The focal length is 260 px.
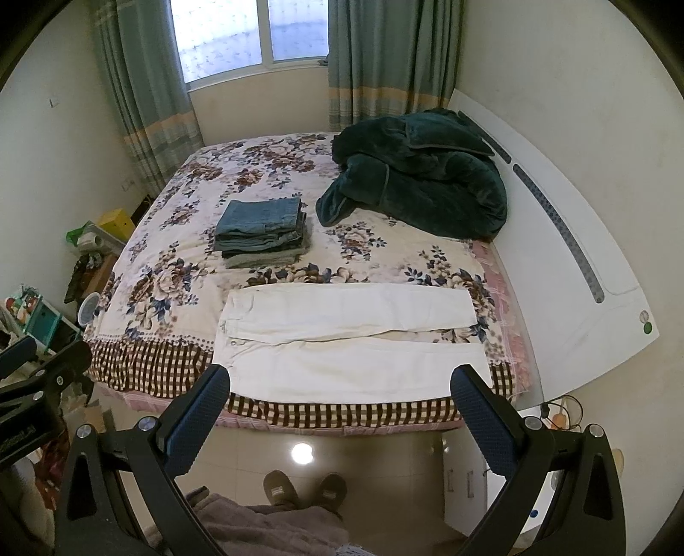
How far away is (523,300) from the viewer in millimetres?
773

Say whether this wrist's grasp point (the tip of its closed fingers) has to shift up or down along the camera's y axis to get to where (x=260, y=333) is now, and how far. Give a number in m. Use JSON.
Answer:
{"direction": "down", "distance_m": 0.081}

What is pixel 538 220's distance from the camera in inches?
27.36

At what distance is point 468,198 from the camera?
2.901 ft

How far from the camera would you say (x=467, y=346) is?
2.234ft

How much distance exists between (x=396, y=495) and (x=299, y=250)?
1344mm

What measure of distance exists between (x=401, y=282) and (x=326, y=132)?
52.18 inches

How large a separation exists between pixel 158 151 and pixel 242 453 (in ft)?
8.029

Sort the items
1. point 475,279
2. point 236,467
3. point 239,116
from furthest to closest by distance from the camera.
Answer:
point 239,116, point 236,467, point 475,279

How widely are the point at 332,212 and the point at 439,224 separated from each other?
417mm

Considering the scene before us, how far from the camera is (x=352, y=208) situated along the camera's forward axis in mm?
1025

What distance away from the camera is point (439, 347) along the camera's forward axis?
2.223 ft

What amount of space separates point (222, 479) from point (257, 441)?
0.341 m

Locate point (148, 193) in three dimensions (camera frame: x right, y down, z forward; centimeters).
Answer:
(-194.0, -96.8, 193.0)

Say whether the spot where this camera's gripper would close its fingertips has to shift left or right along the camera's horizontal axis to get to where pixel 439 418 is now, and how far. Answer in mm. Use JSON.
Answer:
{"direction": "right", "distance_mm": 256}

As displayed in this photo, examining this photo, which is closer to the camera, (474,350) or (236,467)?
(474,350)

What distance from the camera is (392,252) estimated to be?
87.5 cm

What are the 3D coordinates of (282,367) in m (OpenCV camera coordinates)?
(-0.156, 0.197, 0.641)

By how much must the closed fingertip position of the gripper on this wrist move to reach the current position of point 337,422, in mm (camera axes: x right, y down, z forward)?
(-15, 294, 465)

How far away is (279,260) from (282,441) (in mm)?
1044

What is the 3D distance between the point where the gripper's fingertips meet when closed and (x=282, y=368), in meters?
0.558

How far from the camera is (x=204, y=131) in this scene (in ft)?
5.476

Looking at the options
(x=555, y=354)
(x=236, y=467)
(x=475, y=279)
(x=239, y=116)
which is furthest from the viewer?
(x=239, y=116)

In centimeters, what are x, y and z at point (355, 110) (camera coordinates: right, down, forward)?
(9.3, -127.4, 151.3)

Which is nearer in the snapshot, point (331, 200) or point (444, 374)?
point (444, 374)

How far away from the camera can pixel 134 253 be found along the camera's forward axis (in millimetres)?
909

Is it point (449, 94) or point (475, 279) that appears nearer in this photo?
point (475, 279)
